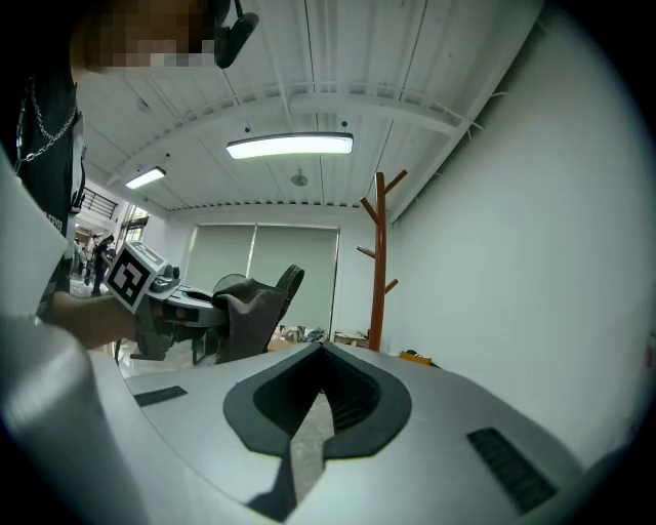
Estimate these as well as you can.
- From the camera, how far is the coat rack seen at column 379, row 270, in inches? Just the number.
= 16.8
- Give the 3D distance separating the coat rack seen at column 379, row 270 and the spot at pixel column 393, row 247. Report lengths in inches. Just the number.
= 94.7
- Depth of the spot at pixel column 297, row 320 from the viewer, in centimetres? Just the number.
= 260.6
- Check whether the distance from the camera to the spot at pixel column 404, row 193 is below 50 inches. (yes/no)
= no
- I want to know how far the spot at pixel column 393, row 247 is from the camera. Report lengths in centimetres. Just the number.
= 258.6
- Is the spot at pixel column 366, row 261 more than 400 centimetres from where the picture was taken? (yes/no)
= no
